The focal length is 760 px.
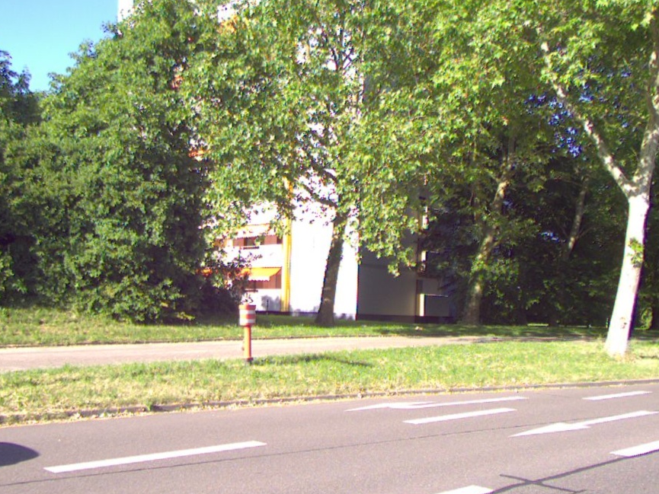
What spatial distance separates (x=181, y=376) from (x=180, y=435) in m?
4.00

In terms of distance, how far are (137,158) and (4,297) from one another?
5722 mm

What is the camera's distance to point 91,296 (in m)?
20.6

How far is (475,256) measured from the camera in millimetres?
42393

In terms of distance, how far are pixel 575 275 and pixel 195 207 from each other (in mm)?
24268

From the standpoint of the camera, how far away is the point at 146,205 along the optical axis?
22056 mm

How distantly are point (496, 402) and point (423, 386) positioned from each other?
188cm

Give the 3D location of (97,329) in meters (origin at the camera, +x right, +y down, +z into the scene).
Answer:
(-6.19, 2.09, 19.44)

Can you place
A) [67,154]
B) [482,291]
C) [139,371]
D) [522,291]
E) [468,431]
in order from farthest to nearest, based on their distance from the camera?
[522,291], [482,291], [67,154], [139,371], [468,431]

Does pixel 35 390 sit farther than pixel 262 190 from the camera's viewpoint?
No

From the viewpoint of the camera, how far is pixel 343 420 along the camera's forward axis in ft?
36.0

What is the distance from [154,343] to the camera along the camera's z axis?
18.7 m

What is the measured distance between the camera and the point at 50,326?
18.8 metres

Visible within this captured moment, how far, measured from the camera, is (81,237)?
21.4 metres

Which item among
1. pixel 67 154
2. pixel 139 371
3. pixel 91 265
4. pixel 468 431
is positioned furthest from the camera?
pixel 67 154

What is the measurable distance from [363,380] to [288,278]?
33401mm

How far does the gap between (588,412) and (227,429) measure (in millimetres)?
6368

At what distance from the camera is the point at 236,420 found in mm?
10598

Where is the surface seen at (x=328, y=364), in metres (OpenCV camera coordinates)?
(-0.05, 2.38, 16.02)

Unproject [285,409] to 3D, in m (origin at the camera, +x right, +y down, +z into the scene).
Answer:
(-0.71, 2.48, 11.90)

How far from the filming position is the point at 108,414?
10595 millimetres

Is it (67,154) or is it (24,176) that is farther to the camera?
(67,154)

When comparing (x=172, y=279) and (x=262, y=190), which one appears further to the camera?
(x=172, y=279)
